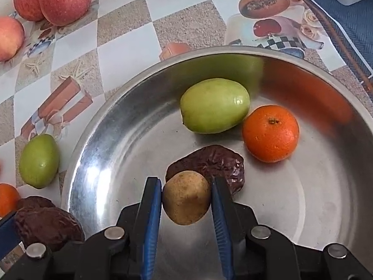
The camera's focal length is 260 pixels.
1. Out of the green fruit located at <215, 105> and the small tan round fruit located at <186, 197>, which one is the farther away?
The green fruit
2. How far would I have to move to get from the green fruit located at <215, 105> to the small tan round fruit located at <186, 197> in a straight line? Answer in inches. Round it.
3 inches
3. Measure the width of the green fruit located at <215, 105> from the image. Answer in inches. Round it.
2 inches
